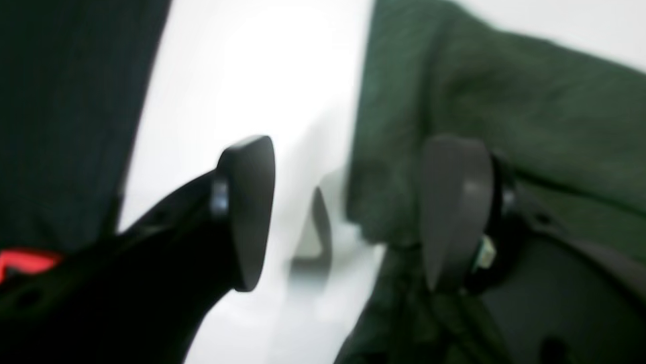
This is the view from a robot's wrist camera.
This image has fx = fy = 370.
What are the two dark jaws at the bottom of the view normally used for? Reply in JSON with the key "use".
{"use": "gripping and picking up objects"}
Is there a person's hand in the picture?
No
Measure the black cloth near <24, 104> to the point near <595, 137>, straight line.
Approx. 0.255 m
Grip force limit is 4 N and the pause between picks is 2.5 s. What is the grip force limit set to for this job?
4 N
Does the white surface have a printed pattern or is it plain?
It looks plain
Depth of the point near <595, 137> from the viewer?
Approx. 0.149 m
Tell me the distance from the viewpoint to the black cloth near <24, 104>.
Approx. 0.176 m
